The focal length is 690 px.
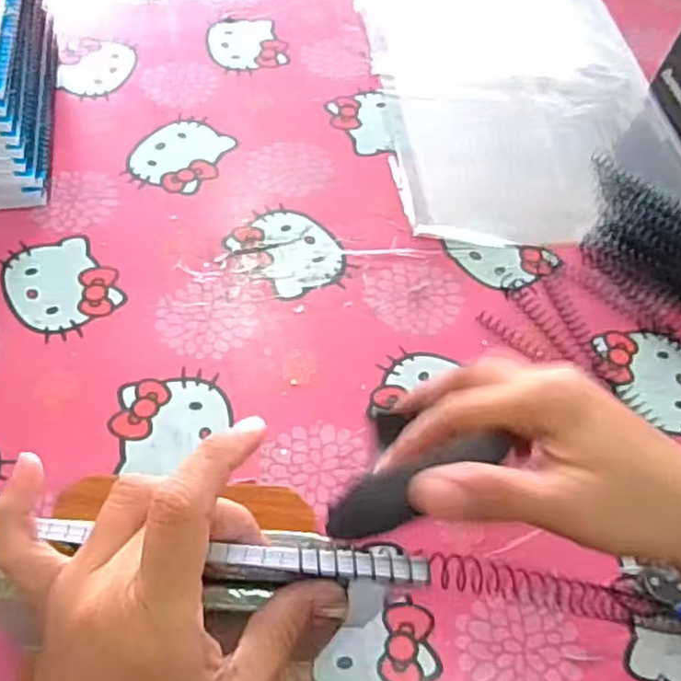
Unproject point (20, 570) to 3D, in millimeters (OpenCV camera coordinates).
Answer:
(-106, 76, 221)

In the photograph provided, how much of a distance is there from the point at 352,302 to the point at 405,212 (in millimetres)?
102

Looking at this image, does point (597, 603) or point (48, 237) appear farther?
point (48, 237)

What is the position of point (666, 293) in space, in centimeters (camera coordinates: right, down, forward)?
(23.0, -3.4, 51.9)

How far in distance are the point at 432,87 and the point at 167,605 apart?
55.5 cm

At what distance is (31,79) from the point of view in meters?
0.513

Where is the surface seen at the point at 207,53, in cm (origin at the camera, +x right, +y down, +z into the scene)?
(-12.6, -26.6, 62.9)

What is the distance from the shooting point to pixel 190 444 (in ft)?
1.373

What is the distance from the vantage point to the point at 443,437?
0.286m

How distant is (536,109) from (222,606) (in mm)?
543

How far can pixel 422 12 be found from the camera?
27.81 inches

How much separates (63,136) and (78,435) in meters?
0.274

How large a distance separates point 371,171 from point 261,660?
1.381 ft

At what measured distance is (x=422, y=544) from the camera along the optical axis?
0.401 m

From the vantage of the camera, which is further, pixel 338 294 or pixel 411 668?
pixel 338 294

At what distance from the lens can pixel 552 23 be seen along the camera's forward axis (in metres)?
0.716

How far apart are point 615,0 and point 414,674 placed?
71.3cm

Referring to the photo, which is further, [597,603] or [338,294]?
[338,294]

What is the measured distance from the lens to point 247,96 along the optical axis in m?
0.601

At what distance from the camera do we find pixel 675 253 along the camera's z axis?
0.525m

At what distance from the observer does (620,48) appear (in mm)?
692
